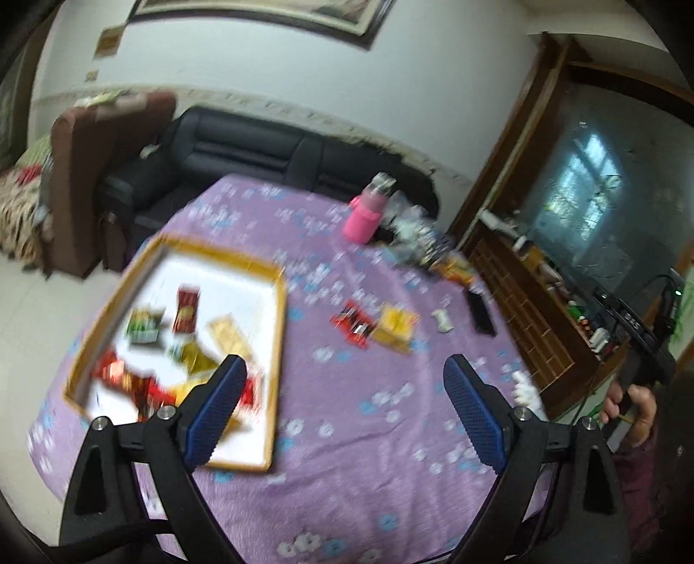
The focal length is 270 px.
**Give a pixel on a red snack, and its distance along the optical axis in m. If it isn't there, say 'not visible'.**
[353, 324], 0.45 metres

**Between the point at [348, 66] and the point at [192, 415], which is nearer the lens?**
The point at [192, 415] and the point at [348, 66] differ in depth, and the closer of them is the point at [192, 415].

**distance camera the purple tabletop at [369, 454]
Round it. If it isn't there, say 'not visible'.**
The purple tabletop at [369, 454] sits 0.28 metres from the camera.

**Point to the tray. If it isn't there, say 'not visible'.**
[278, 347]

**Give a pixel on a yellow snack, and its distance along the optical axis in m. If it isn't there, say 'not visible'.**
[394, 326], 0.47 metres

